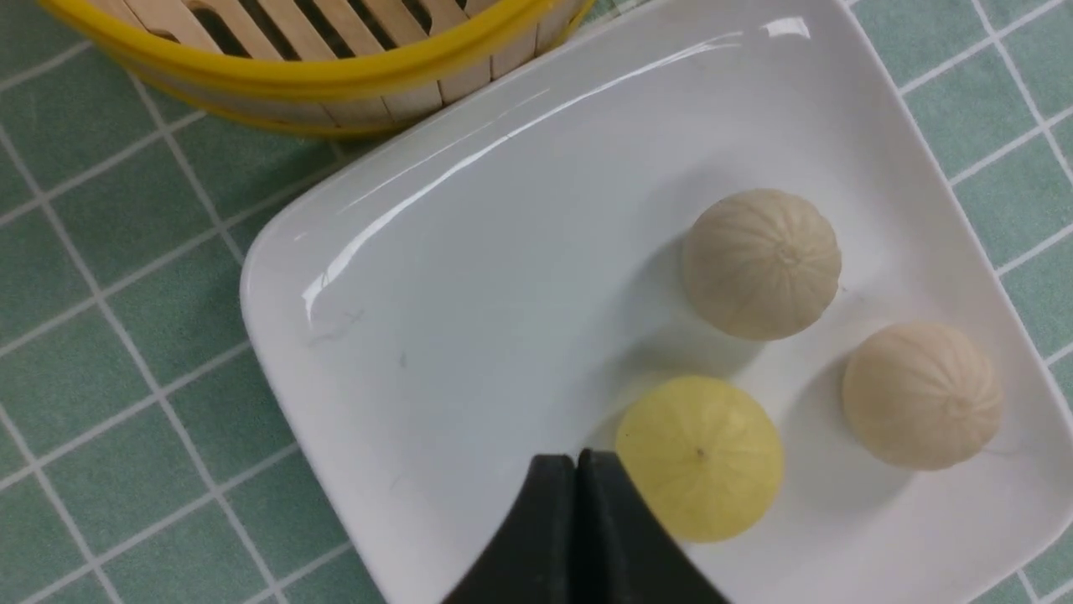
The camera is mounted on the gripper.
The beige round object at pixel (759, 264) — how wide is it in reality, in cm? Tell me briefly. Somewhere near 5.0 cm.
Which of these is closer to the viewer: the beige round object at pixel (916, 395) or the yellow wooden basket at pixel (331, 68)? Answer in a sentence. The yellow wooden basket is closer to the camera.
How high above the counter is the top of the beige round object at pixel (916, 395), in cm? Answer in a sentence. Its top is 5.4 cm up.
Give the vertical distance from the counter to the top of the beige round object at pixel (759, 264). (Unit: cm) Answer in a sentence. It reaches 5.3 cm.
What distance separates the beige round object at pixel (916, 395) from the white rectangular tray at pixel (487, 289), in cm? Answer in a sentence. That's roughly 14.7 cm.
